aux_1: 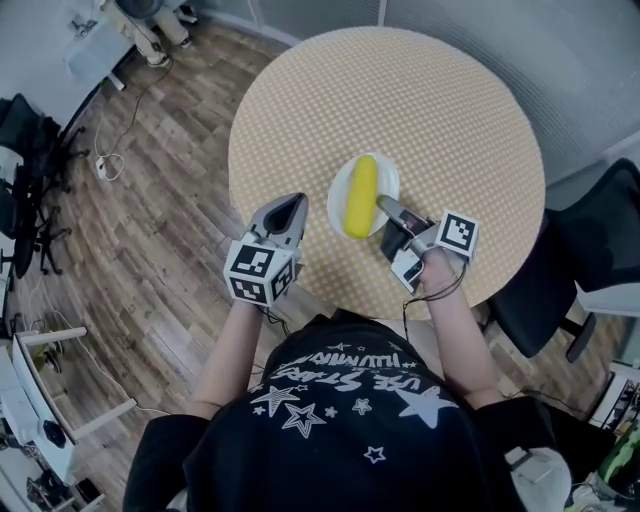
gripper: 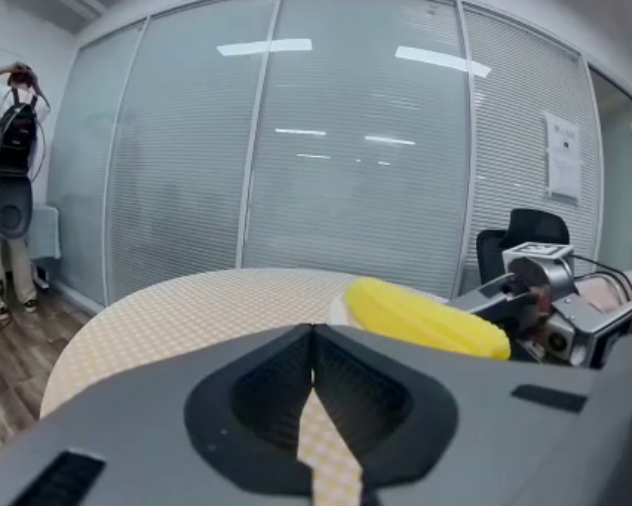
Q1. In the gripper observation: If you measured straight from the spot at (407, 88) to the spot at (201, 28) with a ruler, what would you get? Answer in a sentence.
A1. Taking depth into account, the spot at (407, 88) and the spot at (201, 28) are 1.339 metres apart.

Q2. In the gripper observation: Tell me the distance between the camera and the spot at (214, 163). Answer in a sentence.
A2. Along the camera's viewing axis, the spot at (214, 163) is 1.042 metres out.

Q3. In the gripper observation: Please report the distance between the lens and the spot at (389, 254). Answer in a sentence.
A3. The camera sees the spot at (389, 254) at a depth of 1.041 metres.

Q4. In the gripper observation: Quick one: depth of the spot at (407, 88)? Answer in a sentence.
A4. The spot at (407, 88) appears at a camera distance of 0.880 metres.

